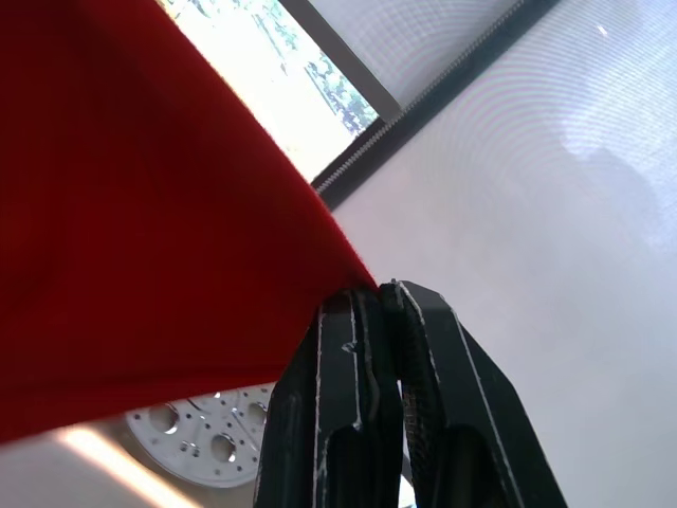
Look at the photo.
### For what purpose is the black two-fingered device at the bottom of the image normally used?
It is normally used to grasp and hold objects.

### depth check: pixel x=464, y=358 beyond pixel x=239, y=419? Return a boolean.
False

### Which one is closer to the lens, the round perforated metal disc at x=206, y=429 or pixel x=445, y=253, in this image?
The round perforated metal disc at x=206, y=429

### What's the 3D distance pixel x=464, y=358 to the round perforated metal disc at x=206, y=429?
Roughly 0.369 m

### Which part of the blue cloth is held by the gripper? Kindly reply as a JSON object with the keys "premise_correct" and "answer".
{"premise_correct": false, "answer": "The cloth is red rather than blue, and the gripper is holding it at a corner or edge."}

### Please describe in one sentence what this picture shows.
A black two-fingered gripper holds the edge of a red cloth, with a whitish mesh-like surface, a bright opening and a round perforated disc visible in the background.

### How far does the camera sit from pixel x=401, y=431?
Roughly 0.065 m

